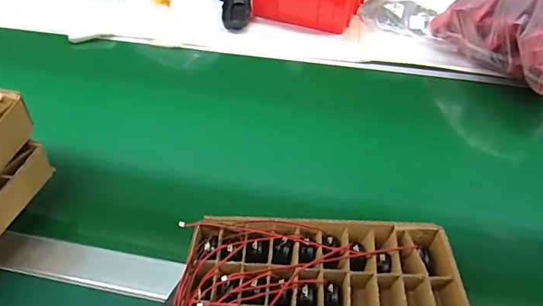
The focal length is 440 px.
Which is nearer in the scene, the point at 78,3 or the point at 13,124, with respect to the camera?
the point at 13,124

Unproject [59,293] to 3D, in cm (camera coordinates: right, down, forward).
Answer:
(-21.8, 14.3, 45.3)

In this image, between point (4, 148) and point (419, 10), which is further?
point (419, 10)

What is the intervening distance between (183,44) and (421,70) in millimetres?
416

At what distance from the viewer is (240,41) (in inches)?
31.33

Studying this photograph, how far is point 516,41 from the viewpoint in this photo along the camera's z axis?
633mm

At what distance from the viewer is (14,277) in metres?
0.448

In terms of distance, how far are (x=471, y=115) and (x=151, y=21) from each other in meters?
0.592

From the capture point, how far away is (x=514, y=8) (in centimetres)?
63.6

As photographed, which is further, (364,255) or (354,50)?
(354,50)

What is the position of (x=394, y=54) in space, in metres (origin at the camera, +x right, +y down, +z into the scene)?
(0.214, -0.174, 0.768)

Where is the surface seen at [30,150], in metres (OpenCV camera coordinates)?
(-0.254, -0.003, 0.454)

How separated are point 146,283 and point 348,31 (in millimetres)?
570

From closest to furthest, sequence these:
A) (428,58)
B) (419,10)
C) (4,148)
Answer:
(4,148), (428,58), (419,10)

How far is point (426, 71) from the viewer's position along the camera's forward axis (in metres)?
0.733

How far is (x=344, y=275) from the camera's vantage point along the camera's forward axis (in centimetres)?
41.5

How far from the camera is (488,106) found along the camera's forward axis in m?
0.726

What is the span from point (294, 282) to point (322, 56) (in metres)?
0.468

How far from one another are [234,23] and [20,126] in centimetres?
46.1

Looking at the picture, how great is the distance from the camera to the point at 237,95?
1.089 meters

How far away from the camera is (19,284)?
1.466 feet

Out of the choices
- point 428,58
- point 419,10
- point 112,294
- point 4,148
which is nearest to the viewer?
point 4,148

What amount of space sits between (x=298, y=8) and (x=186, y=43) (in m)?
0.219
